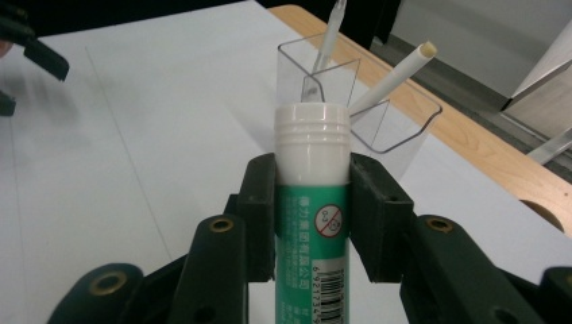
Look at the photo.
(1) What's the as-the-crow-flies distance from pixel (491, 128) to the glue stick at (310, 203)? Answer in a sentence.
Solution: As the crow flies, pixel (491, 128) to the glue stick at (310, 203) is 161.4 cm.
(2) Please report the distance between the lens and the glue stick at (310, 203). Answer in a sentence.
Solution: In this image, the depth of the glue stick at (310, 203) is roughly 8.7 cm.
(3) How far away from the viewer does pixel (47, 232) sit? Answer in a sentence.
Solution: The distance between the lens and pixel (47, 232) is 23.1 cm.
(4) Work out whether pixel (327, 282) or pixel (491, 128) is the more distant one. Answer in a sentence.
Solution: As for pixel (327, 282) and pixel (491, 128), the farther away is pixel (491, 128).
